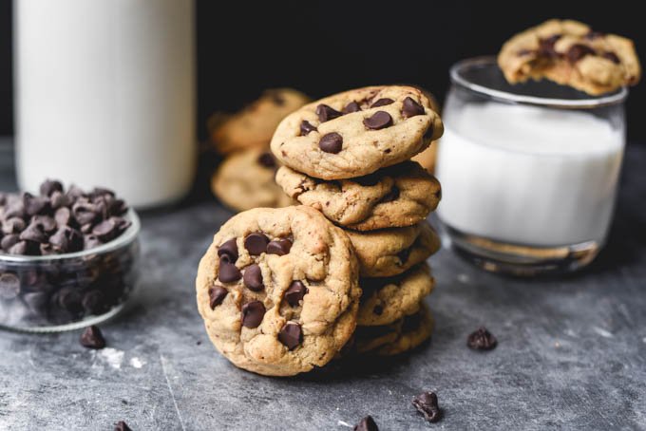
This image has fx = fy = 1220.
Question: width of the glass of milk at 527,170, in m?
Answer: Edge to edge, the glass of milk at 527,170 spans 0.09 m.

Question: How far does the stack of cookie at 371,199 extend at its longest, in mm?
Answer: At full length, the stack of cookie at 371,199 measures close to 107 mm.

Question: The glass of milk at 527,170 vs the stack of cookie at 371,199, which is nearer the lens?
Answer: Comparing how far the glass of milk at 527,170 and the stack of cookie at 371,199 are from the camera, the nearer is the stack of cookie.

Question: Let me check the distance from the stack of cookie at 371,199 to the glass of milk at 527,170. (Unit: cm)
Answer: Measured in 3D, the distance from the stack of cookie at 371,199 to the glass of milk at 527,170 is 11 cm.

